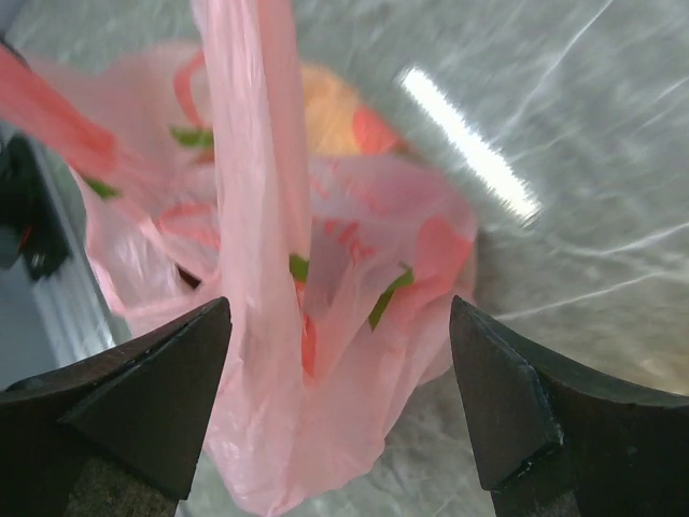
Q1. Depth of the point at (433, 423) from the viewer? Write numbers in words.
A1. twenty-nine centimetres

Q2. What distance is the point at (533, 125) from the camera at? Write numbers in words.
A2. twenty-seven centimetres

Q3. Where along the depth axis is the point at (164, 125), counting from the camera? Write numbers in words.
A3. twenty-five centimetres

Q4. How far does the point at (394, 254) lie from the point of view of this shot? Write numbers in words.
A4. twenty-two centimetres

